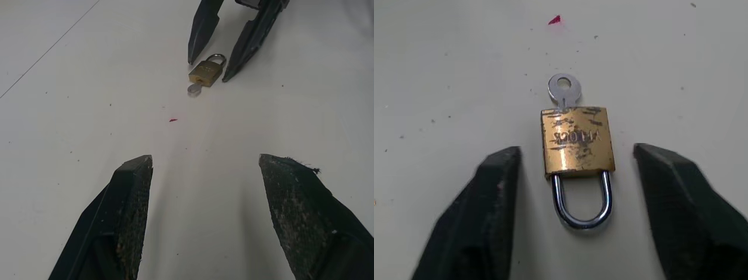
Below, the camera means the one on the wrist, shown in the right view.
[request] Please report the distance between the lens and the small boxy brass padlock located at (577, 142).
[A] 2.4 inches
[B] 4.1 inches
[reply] [B]
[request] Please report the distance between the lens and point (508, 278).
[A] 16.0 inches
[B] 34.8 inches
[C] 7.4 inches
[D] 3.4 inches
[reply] [D]
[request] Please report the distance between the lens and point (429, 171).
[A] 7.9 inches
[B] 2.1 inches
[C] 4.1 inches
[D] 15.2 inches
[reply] [C]
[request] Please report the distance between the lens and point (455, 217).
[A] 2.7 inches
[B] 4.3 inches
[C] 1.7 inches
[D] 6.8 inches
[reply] [A]
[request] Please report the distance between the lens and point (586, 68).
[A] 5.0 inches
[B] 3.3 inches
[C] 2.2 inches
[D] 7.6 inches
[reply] [A]
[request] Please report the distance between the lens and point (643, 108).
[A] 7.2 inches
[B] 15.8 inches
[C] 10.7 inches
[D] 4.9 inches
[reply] [D]
